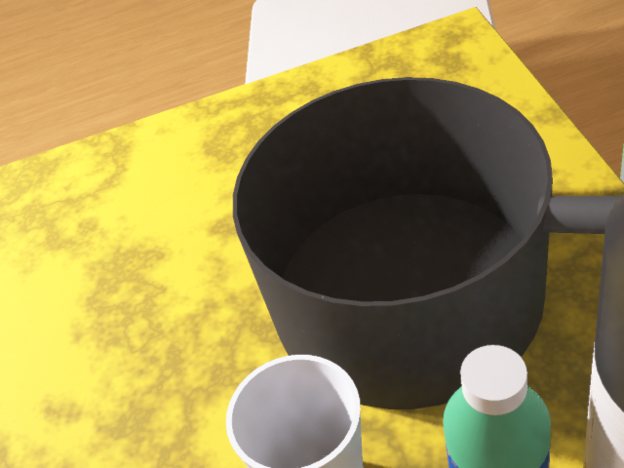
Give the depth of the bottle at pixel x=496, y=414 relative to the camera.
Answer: ~40.6 cm.
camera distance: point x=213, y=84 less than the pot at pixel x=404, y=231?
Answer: Nope.
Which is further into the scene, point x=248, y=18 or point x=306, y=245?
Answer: Point x=248, y=18.
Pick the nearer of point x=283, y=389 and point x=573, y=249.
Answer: Point x=283, y=389.
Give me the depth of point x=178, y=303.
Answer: ~66.6 cm.
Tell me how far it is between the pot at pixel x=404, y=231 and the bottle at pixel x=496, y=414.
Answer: ~27.5 cm.
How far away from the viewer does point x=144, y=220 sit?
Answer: ~73.4 cm.
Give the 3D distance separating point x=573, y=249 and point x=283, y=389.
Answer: ~25.1 cm.
